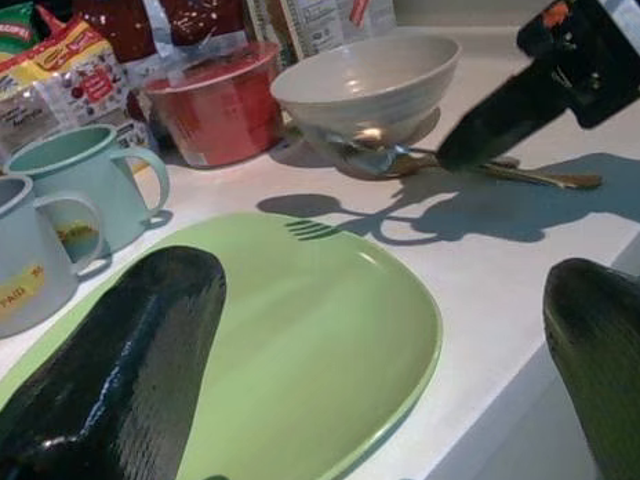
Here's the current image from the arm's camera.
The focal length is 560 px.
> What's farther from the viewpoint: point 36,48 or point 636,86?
Point 36,48
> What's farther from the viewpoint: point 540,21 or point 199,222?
Point 199,222
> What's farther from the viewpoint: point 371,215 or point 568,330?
Point 371,215
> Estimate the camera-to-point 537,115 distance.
26.1 centimeters
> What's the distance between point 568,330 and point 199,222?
36.5 centimeters
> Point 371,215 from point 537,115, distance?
14.1 centimeters
